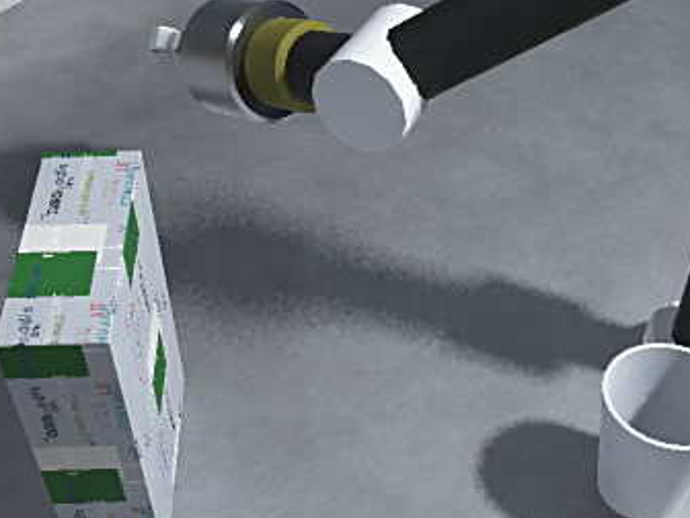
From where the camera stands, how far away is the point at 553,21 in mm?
591

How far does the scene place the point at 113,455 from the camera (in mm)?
593

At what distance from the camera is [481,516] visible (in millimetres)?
697

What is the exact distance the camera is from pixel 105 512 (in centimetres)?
63.3

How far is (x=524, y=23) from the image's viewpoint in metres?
0.595

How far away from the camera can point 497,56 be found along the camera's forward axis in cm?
61.5

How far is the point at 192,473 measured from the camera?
28.56 inches

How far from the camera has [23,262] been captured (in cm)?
57.0

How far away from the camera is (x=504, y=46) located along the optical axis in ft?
1.997
